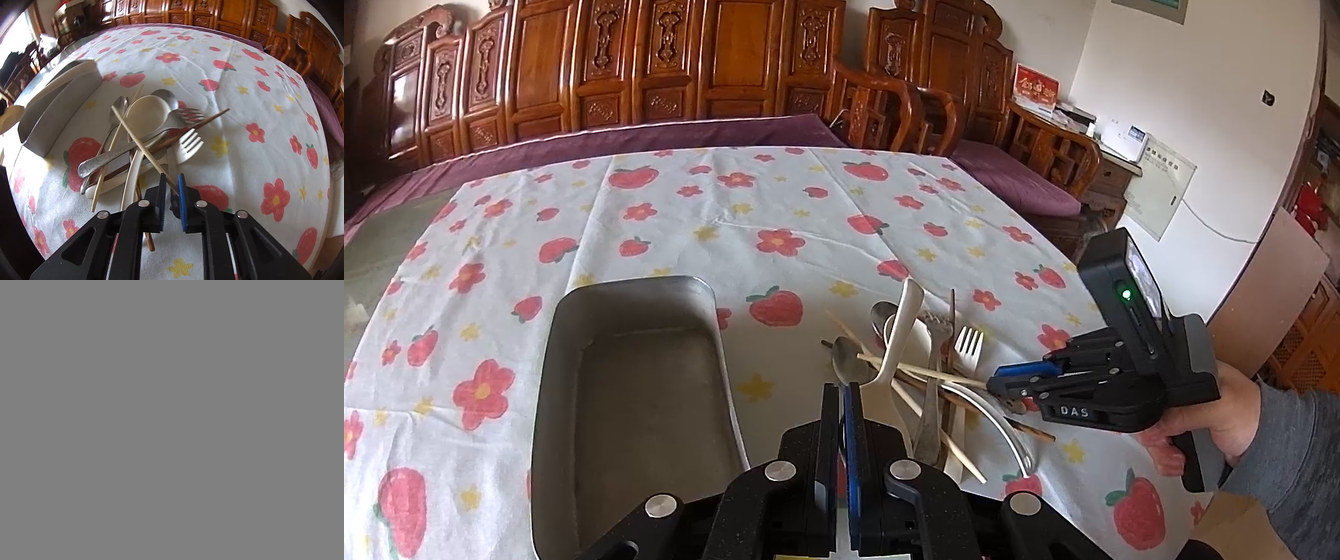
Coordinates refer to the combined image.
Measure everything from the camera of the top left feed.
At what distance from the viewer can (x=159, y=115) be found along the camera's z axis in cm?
15.5

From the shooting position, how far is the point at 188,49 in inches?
10.92

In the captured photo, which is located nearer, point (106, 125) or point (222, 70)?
point (106, 125)

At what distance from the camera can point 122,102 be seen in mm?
166

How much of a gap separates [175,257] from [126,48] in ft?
1.571

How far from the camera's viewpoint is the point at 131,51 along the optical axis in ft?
0.935

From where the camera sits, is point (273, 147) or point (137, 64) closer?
point (273, 147)

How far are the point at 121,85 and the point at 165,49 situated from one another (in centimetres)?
17.5

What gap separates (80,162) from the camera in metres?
0.150

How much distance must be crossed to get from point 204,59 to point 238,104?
14.9 cm

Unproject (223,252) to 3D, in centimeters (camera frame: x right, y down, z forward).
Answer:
(2.3, 4.7, 4.0)

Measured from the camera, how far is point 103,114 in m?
0.185

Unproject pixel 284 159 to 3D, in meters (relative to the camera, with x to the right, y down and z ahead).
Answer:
(0.166, 0.022, 0.141)

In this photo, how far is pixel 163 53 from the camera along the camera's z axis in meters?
0.266

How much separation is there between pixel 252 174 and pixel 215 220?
10.5 centimetres

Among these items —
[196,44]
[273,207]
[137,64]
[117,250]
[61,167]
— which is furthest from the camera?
[196,44]

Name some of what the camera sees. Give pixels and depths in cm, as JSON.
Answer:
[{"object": "pale chopstick", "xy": [140, 142], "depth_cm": 14.2}, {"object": "white plastic fork", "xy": [189, 144], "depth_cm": 14.2}, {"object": "metal fork", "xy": [129, 148], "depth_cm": 14.0}, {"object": "white ladle", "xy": [148, 114], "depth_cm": 15.5}]

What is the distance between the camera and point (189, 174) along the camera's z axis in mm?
141
